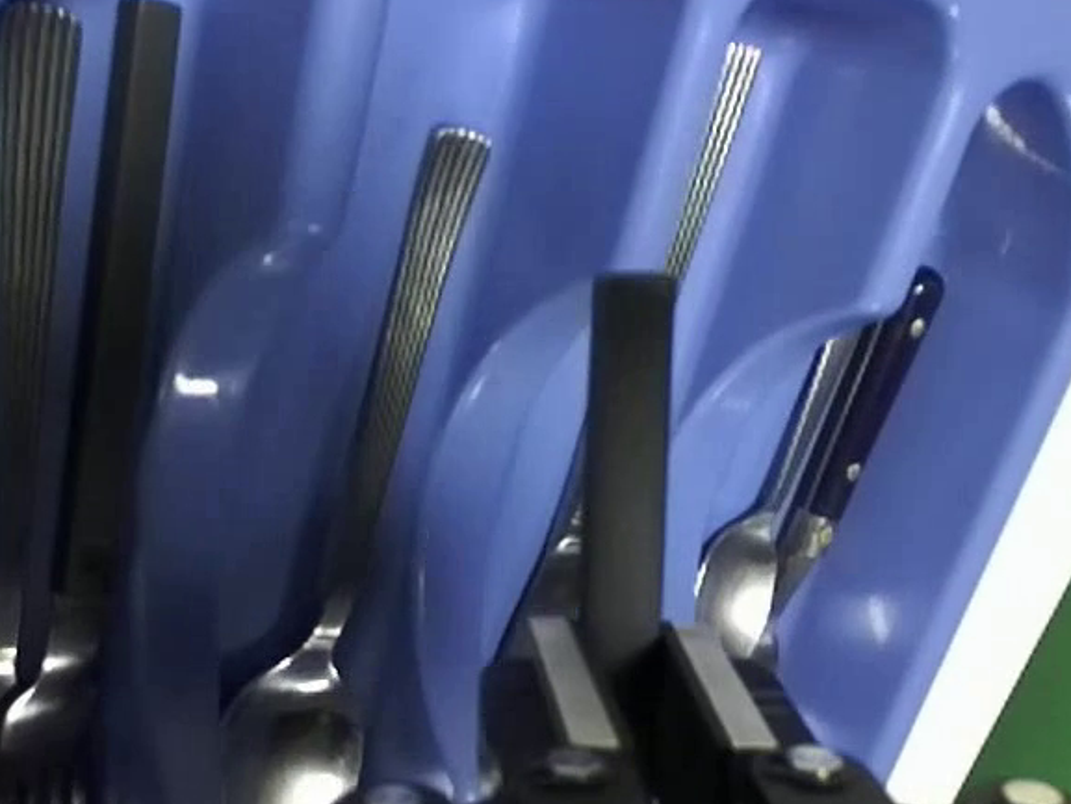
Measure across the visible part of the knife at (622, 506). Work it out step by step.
Physical size ≈ 5.1 cm
Opposite edges: (617, 675), (631, 274)
Apparent size = √((631 − 617)² + (675 − 274)²) = 401 px
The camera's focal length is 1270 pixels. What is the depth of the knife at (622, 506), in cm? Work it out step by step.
Distance = focal length × physical size / apparent size = 1270 × 5.1 / 401 = 16.2 cm
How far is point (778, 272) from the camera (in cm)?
28.4
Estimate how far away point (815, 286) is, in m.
0.279
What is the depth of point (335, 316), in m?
0.262
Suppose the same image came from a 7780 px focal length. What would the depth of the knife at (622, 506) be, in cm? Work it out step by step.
Distance = focal length × physical size / apparent size = 7780 × 5.1 / 401 = 98.9 cm
